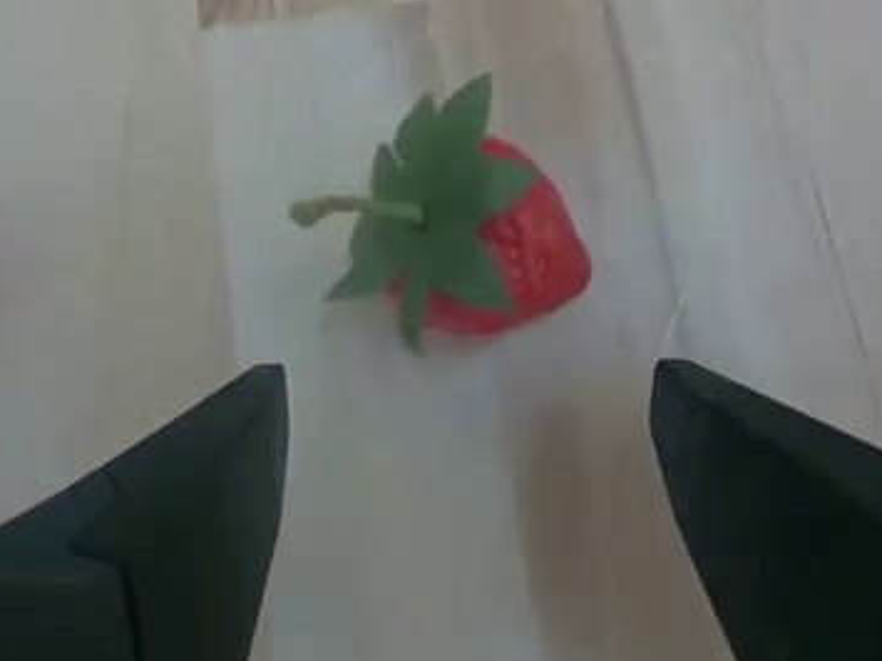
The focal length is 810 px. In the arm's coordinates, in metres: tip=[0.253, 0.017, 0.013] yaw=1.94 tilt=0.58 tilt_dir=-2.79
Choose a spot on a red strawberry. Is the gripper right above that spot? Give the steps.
Red strawberry: pixel (465, 237)
Where the gripper would land: (453, 399)
Offset right in the picture ≈ 0.000 m
Offset up in the picture ≈ 0.022 m
Picture right, in the arm's axes = (cos(yaw), sin(yaw)) = (cos(1.94), sin(1.94)) = (-0.361, 0.933)
Picture up, in the arm's axes = (-sin(yaw), cos(yaw)) = (-0.933, -0.361)
Move = offset right × picture right + offset up × picture up = 0.000 × (-0.361, 0.933) + 0.022 × (-0.933, -0.361) = (-0.021, -0.008) m
New position = tip + move = (0.253, 0.017) + (-0.021, -0.008) = (0.232, 0.009) m
Length of the move = √((-0.021)² + (-0.008)²) = 0.022 m
Lined up (within 0.02 m)? 0.022 ≥ 0.02, so no
